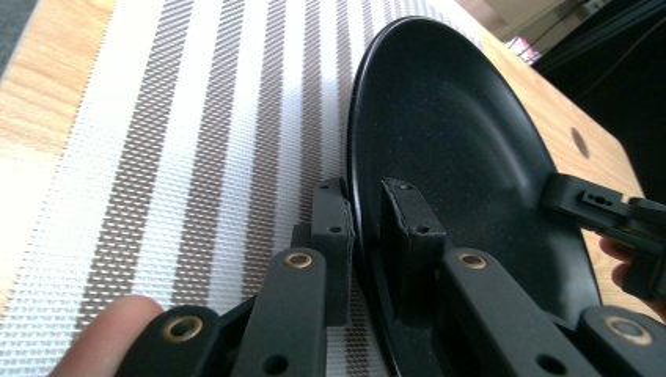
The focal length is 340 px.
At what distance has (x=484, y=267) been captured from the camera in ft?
0.223

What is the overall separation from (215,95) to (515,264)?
0.613 feet

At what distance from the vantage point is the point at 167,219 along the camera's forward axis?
4.44 inches

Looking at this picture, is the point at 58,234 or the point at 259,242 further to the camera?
the point at 259,242

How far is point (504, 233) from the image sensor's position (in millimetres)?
207

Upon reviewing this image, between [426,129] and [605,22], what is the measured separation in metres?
1.558

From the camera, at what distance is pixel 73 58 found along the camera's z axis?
0.367 feet

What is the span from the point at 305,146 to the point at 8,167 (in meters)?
0.102

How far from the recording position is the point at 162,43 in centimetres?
13.3

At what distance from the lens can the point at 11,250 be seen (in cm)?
8.8

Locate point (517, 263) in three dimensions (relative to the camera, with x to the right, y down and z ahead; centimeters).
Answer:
(10.9, 4.4, 20.1)

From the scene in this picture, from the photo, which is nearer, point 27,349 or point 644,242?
point 27,349

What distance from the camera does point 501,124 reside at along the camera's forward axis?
0.229 metres

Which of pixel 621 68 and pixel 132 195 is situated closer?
pixel 132 195

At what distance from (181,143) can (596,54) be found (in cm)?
166.4

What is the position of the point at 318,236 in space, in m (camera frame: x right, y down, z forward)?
(-0.003, 0.011, 0.078)

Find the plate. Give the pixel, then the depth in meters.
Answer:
(464,148), 0.212 meters

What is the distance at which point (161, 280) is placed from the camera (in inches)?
4.16
